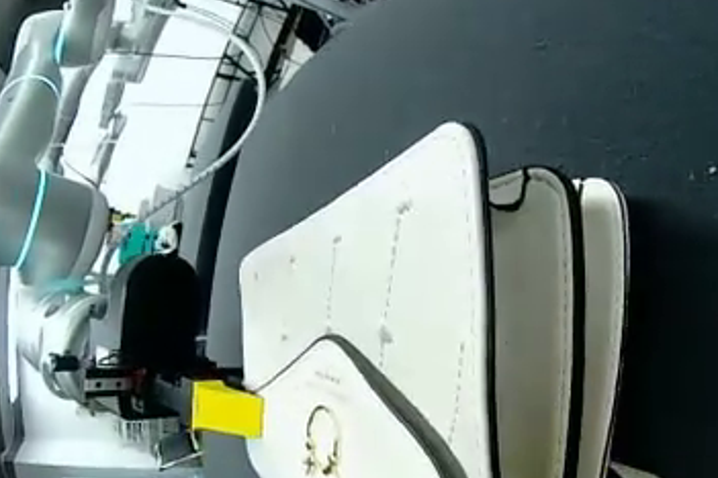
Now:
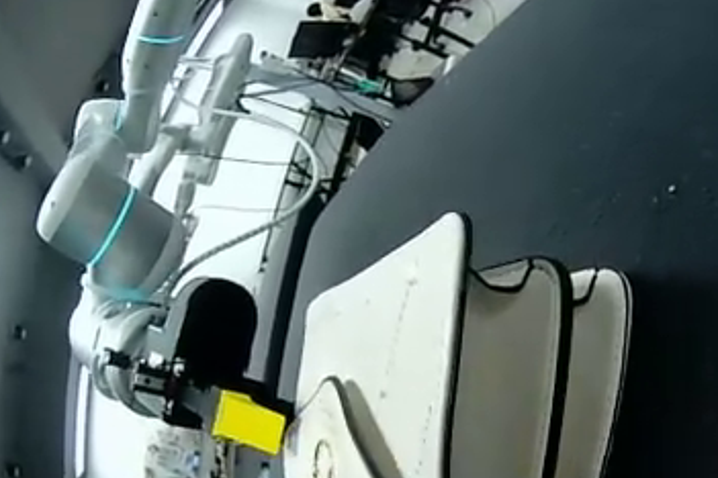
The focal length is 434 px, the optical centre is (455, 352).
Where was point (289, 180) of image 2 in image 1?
[221, 73]
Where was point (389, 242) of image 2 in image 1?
[341, 153]
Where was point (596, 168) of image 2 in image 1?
[606, 120]
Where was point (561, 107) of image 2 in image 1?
[566, 41]
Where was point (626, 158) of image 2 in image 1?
[645, 119]
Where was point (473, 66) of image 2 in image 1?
out of view
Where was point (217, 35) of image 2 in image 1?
out of view
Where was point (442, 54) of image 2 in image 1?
out of view
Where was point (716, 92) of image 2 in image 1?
out of view
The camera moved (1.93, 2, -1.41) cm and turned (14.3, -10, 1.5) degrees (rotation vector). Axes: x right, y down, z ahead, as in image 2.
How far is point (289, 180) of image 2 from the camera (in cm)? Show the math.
Match in image 1: (221, 73)
Lens distortion: too large to triangulate
Depth by eye ≈ 459.1 cm
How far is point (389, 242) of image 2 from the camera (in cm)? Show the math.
Match in image 1: (341, 153)
Lens distortion: too large to triangulate
Depth by eye ≈ 32.6 cm
